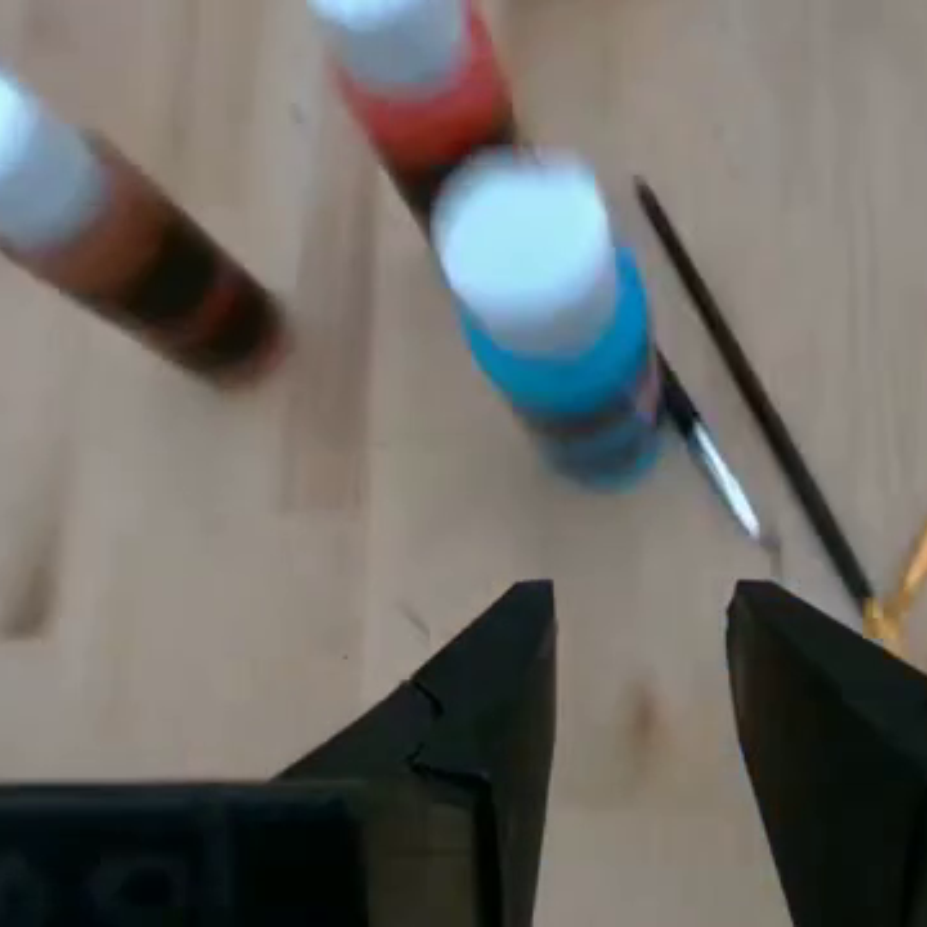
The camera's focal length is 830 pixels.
Q: How much should the hand move in the plane perpendicular to the gripper's axis to point right at the blue paint bottle near (539, 269)?
(A) 1.4 centimetres to the left, 3.8 centimetres down (B) 1.4 centimetres to the left, 3.8 centimetres up
A: B
Q: How much should the hand move in the plane perpendicular to the gripper's axis to point right at the orange bottle near (86, 222)?
(A) 11.0 centimetres to the right, 4.2 centimetres up (B) 11.0 centimetres to the right, 4.2 centimetres down (C) 11.0 centimetres to the left, 4.2 centimetres up (D) 11.0 centimetres to the left, 4.2 centimetres down
A: C
Q: How much should the hand move in the plane perpendicular to the gripper's axis to point right at the white cap near (1, 158)?
(A) 11.6 centimetres to the left, 5.5 centimetres up (B) 11.6 centimetres to the right, 5.5 centimetres up (C) 11.6 centimetres to the right, 5.5 centimetres down (D) 11.6 centimetres to the left, 5.5 centimetres down
A: A
Q: If the gripper moves 2 centimetres in the direction it points, is it still short of the blue paint bottle near (539, 269), or not?
(A) Yes (B) No
A: A
Q: Advance the TCP 2.8 centimetres along its approach direction: would it remain short of the white cap near (1, 158)?
(A) No (B) Yes
A: B
